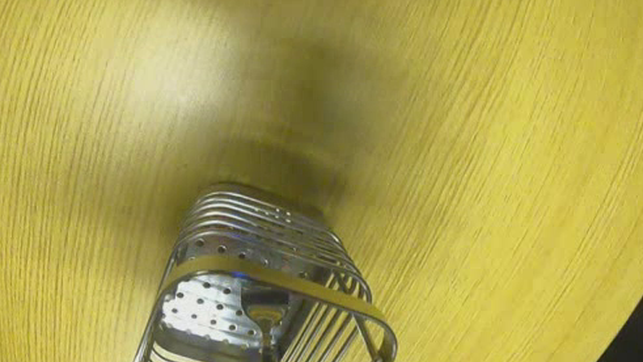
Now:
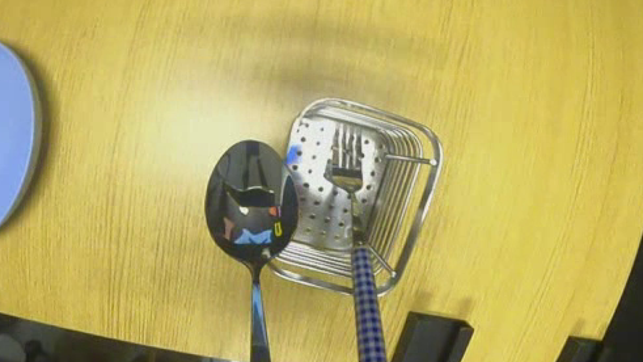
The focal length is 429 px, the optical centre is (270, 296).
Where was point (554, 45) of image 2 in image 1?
[603, 103]
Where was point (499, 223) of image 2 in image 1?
[455, 326]
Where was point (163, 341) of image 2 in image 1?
out of view
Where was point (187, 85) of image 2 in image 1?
[55, 119]
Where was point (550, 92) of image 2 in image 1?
[577, 168]
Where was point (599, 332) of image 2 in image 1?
out of view
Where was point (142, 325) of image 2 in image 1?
out of view
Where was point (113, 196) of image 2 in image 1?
out of view
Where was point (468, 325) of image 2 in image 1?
out of view
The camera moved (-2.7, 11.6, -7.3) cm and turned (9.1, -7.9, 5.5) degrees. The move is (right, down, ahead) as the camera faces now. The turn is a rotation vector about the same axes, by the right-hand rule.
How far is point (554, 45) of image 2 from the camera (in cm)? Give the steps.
In image 1: (603, 103)
Lens distortion: too large to triangulate
Depth by eye ≈ 23.9 cm
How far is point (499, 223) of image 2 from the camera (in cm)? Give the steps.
In image 1: (455, 326)
Lens distortion: too large to triangulate
Depth by eye ≈ 30.8 cm
